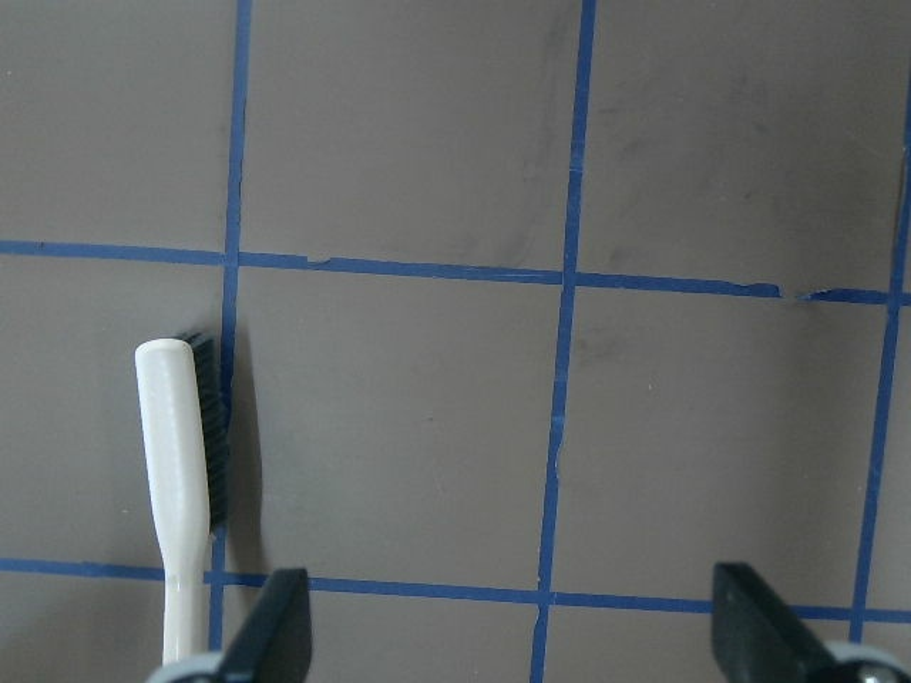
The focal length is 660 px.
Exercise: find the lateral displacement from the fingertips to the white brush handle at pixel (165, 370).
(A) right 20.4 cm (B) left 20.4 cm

(B)

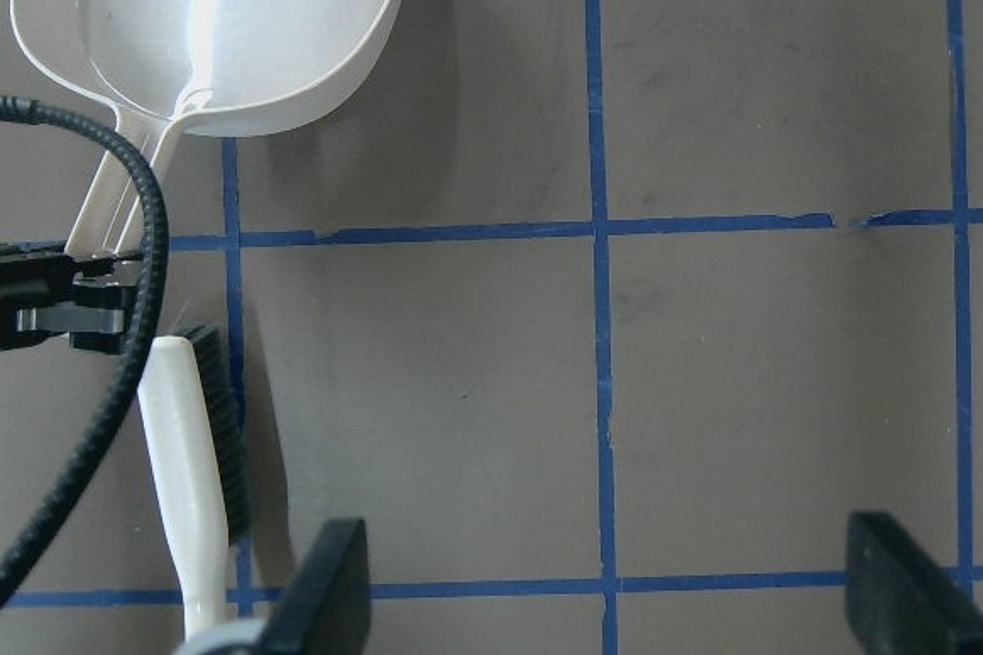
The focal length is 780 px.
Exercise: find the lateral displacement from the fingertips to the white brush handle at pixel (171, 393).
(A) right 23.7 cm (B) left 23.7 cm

(B)

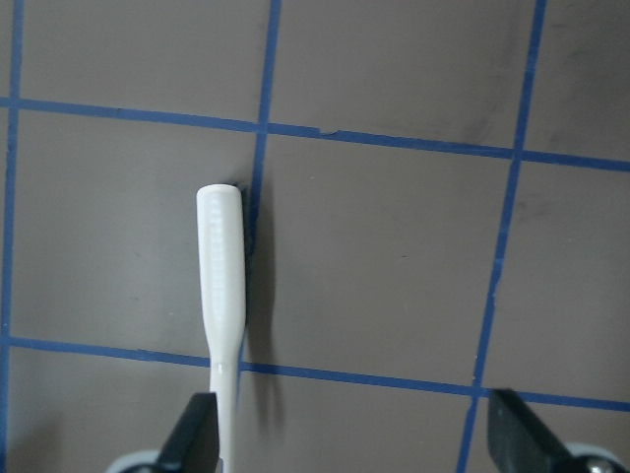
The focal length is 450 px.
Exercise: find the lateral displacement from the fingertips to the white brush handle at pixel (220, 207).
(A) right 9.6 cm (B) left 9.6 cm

(B)

